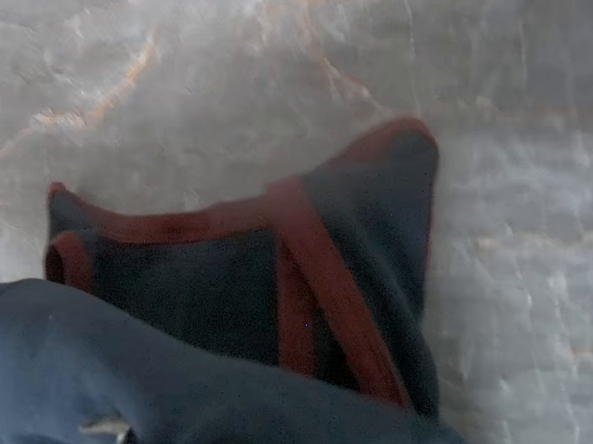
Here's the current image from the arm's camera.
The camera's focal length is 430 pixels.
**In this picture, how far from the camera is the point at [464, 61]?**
8.3 in.

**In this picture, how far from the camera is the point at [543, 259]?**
7.8 in.

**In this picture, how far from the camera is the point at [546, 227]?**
7.8 in.

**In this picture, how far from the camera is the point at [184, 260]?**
9.2 in.

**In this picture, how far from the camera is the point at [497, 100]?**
8.1 in.

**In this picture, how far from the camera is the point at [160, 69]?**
10.2 in.

